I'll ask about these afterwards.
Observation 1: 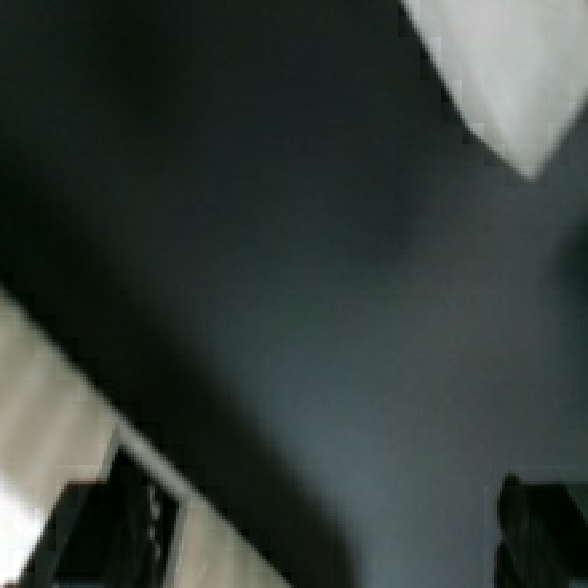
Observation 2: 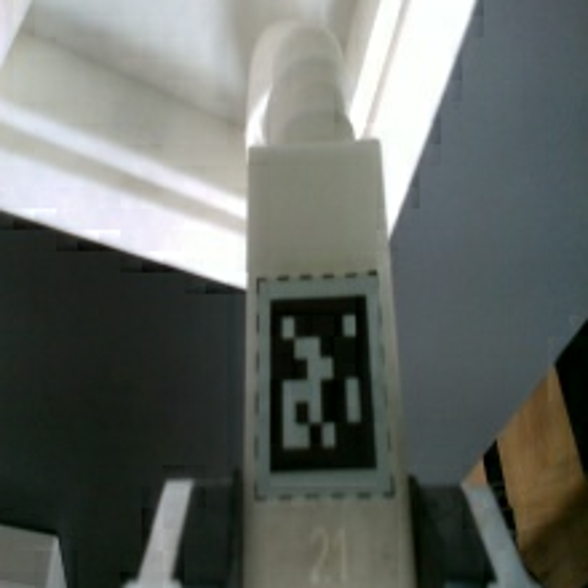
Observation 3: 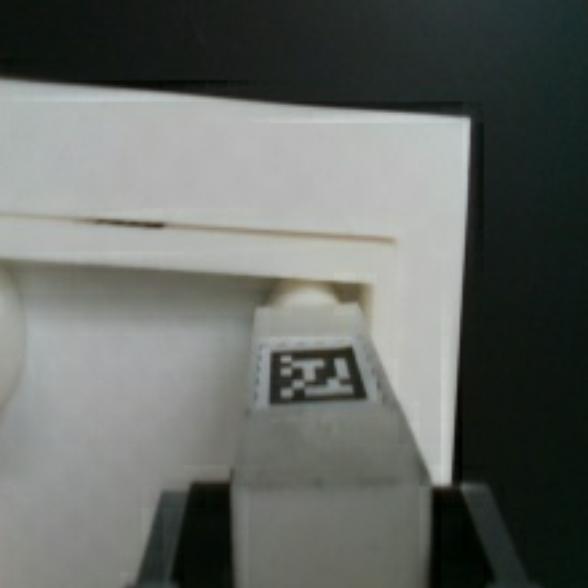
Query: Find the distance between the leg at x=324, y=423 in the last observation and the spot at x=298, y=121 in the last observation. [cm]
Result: about 5.8 cm
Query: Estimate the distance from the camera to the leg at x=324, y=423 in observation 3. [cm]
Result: about 7.7 cm
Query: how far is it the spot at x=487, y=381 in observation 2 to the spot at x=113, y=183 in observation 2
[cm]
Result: about 23.3 cm
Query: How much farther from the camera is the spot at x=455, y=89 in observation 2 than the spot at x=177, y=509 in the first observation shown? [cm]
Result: 5.4 cm
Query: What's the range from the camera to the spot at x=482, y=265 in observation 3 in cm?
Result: about 15.5 cm
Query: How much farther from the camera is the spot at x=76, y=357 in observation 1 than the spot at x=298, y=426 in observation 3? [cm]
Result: 4.6 cm
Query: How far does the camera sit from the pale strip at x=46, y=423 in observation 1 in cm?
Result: about 11.2 cm
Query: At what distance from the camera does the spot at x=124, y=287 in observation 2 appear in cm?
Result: about 23.4 cm
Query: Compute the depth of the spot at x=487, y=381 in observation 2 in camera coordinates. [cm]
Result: about 27.6 cm
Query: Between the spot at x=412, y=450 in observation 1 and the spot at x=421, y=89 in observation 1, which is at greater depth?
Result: the spot at x=412, y=450 in observation 1
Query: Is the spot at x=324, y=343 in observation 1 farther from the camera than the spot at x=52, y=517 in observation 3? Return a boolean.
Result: false
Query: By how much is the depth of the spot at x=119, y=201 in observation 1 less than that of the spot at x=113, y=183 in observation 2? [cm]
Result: 5.1 cm
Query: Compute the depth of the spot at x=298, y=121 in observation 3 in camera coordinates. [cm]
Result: about 11.8 cm
